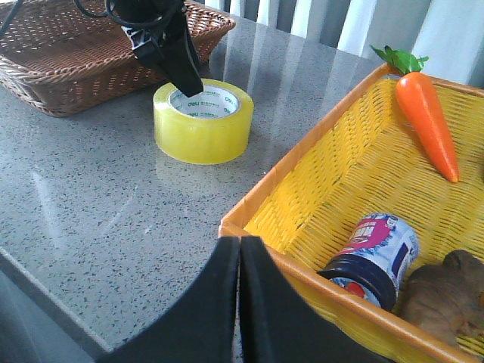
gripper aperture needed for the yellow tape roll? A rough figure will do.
11 cm
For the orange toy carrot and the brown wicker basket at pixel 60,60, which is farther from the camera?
the brown wicker basket
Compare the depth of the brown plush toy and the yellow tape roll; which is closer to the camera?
the brown plush toy
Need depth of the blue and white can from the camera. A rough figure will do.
25 cm
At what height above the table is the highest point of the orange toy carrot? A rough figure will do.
9 cm
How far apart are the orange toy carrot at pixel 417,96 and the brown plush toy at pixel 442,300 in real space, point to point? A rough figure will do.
27 cm
